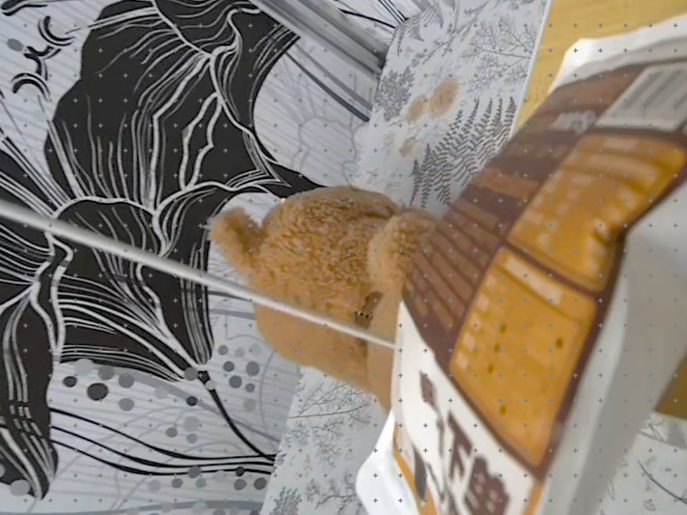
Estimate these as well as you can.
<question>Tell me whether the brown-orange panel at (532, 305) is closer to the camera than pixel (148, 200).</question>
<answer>Yes.</answer>
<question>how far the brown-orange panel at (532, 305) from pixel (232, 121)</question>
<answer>25.7 inches.</answer>
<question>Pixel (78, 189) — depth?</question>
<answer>24.8 inches.</answer>
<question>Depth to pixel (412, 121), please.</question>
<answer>24.4 inches.</answer>
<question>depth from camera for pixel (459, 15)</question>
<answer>24.2 inches.</answer>
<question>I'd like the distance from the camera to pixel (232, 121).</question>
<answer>27.8 inches.</answer>
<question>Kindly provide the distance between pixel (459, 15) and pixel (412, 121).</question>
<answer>4.3 inches.</answer>
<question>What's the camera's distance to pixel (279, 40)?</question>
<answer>29.2 inches.</answer>
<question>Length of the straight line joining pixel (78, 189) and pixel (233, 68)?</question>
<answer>7.6 inches.</answer>
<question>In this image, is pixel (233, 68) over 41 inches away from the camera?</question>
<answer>No.</answer>
